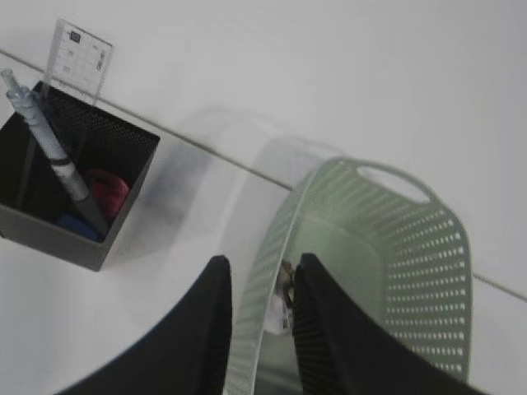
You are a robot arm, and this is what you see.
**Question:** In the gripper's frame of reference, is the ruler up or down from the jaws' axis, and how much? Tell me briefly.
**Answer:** You need 4.2 centimetres up.

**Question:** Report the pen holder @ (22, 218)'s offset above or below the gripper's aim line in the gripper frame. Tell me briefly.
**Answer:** Go 3.0 centimetres down.

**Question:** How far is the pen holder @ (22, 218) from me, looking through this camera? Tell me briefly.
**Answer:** 20.7 centimetres, roughly.

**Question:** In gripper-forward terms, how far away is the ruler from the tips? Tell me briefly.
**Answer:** The ruler is 12.4 centimetres ahead.

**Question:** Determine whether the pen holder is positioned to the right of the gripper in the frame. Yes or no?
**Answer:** no

